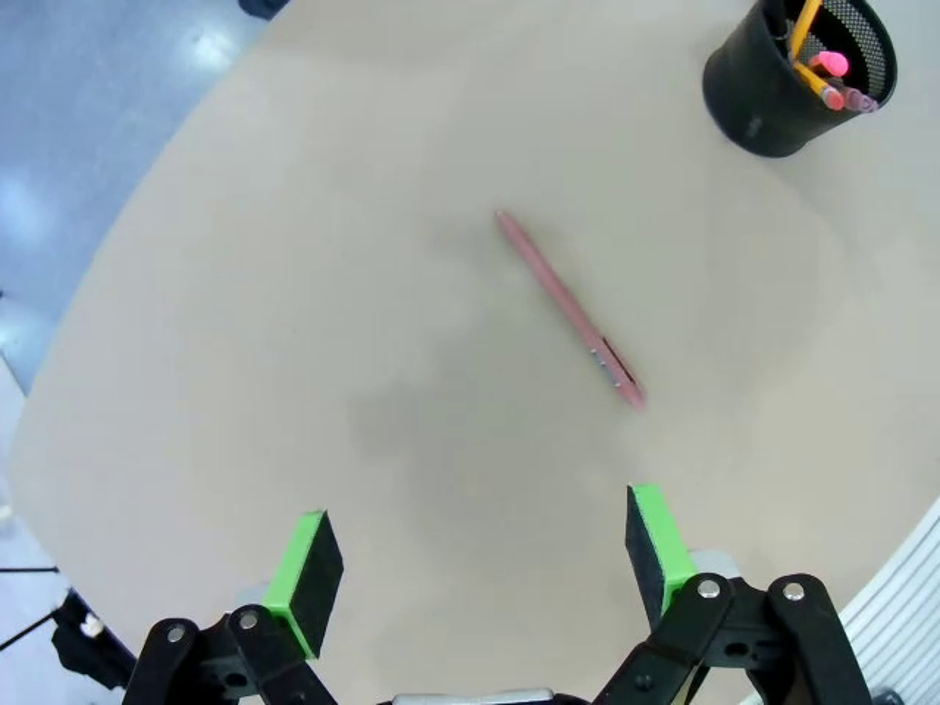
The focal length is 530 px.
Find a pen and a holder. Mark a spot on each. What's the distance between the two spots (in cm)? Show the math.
Pen: at (572, 307), depth ≈ 30.0 cm
Holder: at (757, 91), depth ≈ 22.3 cm
Difference across the image ≈ 14.1 cm
Depth difference = 30.0 − 22.3 = 7.7 cm
Distance = √(difference across the image² + depth difference²) = √(14.1² + 7.7²) = 16.1 cm
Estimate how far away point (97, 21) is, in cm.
127.8
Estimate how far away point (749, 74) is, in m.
0.218
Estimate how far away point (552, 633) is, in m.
0.329
